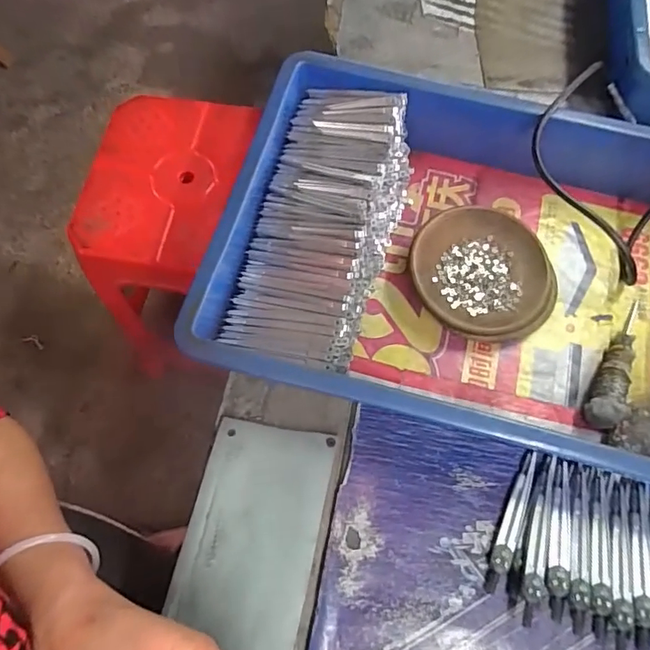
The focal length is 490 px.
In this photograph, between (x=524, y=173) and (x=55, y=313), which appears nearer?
(x=524, y=173)

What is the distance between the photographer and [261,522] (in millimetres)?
360

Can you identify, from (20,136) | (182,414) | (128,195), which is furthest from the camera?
(20,136)

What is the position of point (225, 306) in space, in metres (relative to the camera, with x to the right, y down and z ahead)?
(-0.078, -0.015, 0.382)

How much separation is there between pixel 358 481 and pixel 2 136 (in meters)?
1.34

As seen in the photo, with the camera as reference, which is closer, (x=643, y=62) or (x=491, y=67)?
(x=643, y=62)

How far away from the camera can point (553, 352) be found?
40.9 cm

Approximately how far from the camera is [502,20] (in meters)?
0.54

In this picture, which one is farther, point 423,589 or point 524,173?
point 524,173

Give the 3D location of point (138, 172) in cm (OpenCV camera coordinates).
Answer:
(-25.7, -21.0, 67.3)

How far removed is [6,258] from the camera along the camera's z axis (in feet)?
3.73

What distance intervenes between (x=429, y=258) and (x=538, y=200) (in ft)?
0.46

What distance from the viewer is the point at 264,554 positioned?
354 mm

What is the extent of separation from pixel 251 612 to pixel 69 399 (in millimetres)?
825

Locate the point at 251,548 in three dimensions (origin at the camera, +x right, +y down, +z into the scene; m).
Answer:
(-0.054, 0.162, 0.355)

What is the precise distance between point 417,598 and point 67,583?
23.2 centimetres

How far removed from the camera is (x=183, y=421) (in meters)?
0.97

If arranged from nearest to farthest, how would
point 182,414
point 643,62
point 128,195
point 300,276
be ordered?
point 300,276 → point 643,62 → point 128,195 → point 182,414

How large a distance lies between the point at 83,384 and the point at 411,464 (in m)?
0.86

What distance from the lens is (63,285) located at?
1.10 meters

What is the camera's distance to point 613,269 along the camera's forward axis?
1.424 feet

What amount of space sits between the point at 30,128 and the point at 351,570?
138.0cm

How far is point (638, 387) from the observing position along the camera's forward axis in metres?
0.40
